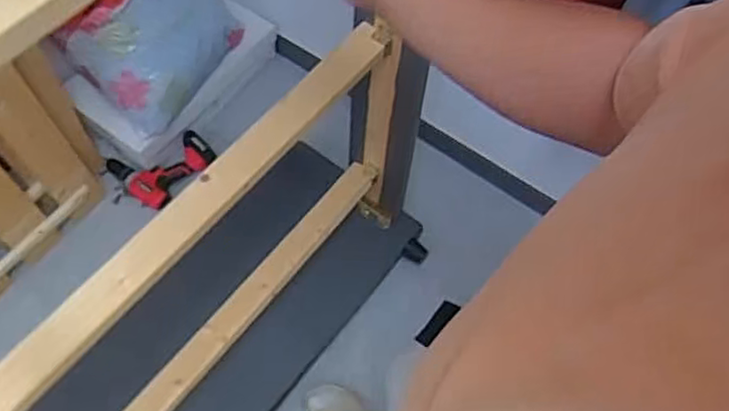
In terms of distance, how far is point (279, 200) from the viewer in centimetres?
137.4

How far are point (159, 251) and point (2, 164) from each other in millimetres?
691

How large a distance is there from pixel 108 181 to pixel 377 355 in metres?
0.752

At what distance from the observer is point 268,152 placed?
94.3cm

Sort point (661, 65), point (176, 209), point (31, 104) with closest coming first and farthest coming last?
point (661, 65), point (176, 209), point (31, 104)

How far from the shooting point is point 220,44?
1595 mm

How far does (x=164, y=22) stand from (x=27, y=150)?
403 millimetres

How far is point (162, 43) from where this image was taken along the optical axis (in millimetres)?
1478

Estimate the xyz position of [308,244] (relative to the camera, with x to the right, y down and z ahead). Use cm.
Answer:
(-11.2, 7.8, 133.1)

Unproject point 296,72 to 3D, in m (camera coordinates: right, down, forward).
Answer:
(-0.178, -0.347, 1.727)

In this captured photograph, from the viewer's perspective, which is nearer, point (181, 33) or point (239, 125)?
point (181, 33)

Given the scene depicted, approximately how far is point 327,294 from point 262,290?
8.41 inches

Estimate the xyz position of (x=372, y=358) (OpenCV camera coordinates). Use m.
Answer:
(0.019, 0.345, 1.488)

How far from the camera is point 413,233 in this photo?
58.98 inches

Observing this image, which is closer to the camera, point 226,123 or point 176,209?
point 176,209

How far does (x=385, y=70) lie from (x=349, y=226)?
438mm

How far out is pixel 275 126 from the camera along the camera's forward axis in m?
0.944

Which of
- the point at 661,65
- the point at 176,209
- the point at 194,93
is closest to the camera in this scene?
the point at 661,65

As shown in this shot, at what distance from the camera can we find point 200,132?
161.9 cm

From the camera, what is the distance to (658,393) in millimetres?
202

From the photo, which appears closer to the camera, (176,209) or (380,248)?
(176,209)

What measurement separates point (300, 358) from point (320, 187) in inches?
14.72

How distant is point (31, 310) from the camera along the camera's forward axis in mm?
1510
